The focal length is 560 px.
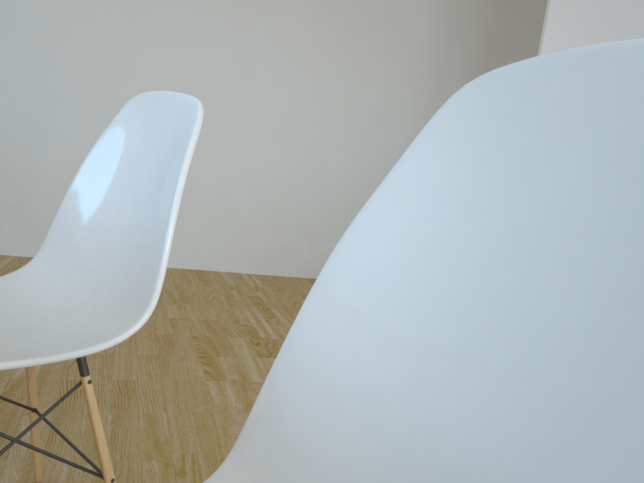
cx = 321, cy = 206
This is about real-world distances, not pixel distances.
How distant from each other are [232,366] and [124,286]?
117 cm

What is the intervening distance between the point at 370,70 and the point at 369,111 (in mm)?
274

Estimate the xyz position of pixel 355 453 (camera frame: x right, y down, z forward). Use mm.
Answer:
(23, 172, 388)

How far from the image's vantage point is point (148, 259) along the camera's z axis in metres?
0.97

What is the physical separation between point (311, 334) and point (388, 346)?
0.09m

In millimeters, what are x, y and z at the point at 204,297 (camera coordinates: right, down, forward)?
(-624, 484, 2947)

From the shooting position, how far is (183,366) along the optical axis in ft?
6.60

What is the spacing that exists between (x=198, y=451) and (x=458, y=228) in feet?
4.39

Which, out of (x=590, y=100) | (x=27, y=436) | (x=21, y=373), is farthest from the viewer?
(x=21, y=373)

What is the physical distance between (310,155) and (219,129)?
2.05 ft

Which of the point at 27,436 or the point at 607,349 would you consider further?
the point at 27,436

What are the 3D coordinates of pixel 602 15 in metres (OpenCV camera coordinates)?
(1.36, -0.92, 2.69)

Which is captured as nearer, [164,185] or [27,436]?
[164,185]

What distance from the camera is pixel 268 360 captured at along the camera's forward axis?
86.9 inches

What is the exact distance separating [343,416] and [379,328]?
7 centimetres

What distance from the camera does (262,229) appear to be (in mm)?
3669

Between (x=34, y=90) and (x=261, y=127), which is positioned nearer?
(x=34, y=90)

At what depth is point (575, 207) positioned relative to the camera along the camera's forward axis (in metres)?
0.30

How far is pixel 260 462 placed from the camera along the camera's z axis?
471 millimetres

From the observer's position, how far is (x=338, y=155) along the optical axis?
378cm

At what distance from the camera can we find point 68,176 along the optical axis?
3.24 meters

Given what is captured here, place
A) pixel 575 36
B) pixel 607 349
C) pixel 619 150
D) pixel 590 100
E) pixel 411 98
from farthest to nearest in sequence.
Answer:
pixel 411 98 > pixel 575 36 > pixel 590 100 > pixel 619 150 > pixel 607 349

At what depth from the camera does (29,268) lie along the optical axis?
1152 mm
